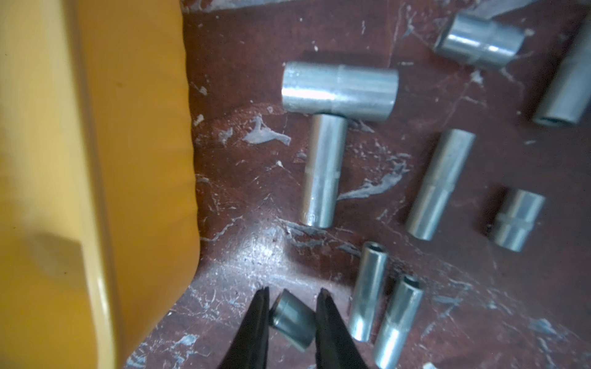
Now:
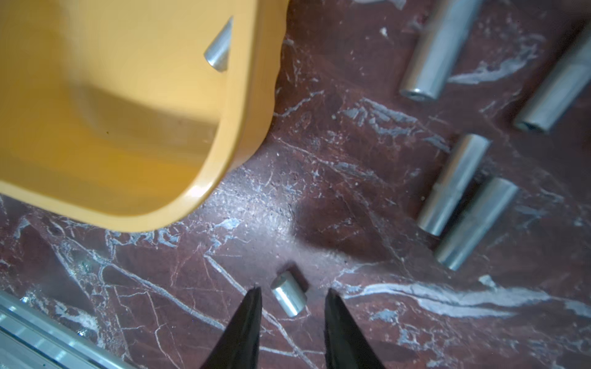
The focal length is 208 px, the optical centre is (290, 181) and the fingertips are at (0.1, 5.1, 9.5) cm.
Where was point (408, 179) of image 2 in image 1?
[333, 283]
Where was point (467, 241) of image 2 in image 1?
[393, 342]
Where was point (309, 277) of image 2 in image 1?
out of view
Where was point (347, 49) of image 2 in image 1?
[253, 180]
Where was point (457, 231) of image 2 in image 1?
[384, 334]
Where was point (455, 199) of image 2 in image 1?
[372, 306]
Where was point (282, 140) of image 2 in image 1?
[217, 261]
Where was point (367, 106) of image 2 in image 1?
[282, 225]
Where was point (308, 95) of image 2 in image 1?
[230, 220]
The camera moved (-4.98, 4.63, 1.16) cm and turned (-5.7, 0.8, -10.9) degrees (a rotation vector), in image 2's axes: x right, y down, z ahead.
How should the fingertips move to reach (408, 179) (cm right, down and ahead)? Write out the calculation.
Same point in image 1: (333, 283)
Lens distortion: small
With the camera's turn undone = (333, 283) rotated by (5.7, -0.8, 10.9) degrees = (311, 264)
Shift in x = 311 - 408 = -97 px
Pixels from centre = 311 - 290 = 21 px
Depth = (focal length × move right - pixels from centre × move ahead) / shift = (208 × (-4.98) - 21 × 1.16) / (-97) = (-1035.84 - 24.36) / (-97) = -1060.2 / (-97) = 10.9 cm
Right of the camera = (x - centre x) × depth / focal length = (408 - 290) × 10.9 / 208 = 6.2 cm
Down from the camera = (y - centre y) × depth / focal length = (179 - 181) × 10.9 / 208 = -0.1 cm
From the fingertips = (right, down, depth) - fingertips = (6.2, -0.1, 10.9) - (0.1, 5.1, 9.5) = (6.1, -5.2, 1.4) cm
Would closing now pinch that exact spot? no
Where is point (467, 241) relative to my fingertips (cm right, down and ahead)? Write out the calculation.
Same point in image 1: (393, 342)
Lens distortion: small
With the camera's turn undone = (393, 342) rotated by (5.7, -0.8, 10.9) degrees = (354, 325)
Shift in x = 354 - 467 = -113 px
Pixels from centre = 354 - 290 = 64 px
Depth = (focal length × move right - pixels from centre × move ahead) / shift = (208 × (-4.98) - 64 × 1.16) / (-113) = (-1035.84 - 74.24) / (-113) = -1110.08 / (-113) = 9.8 cm
Right of the camera = (x - centre x) × depth / focal length = (467 - 290) × 9.8 / 208 = 8.3 cm
Down from the camera = (y - centre y) × depth / focal length = (241 - 181) × 9.8 / 208 = 2.8 cm
From the fingertips = (right, down, depth) - fingertips = (8.3, 2.8, 9.8) - (0.1, 5.1, 9.5) = (8.2, -2.3, 0.3) cm
Would closing now pinch that exact spot? no
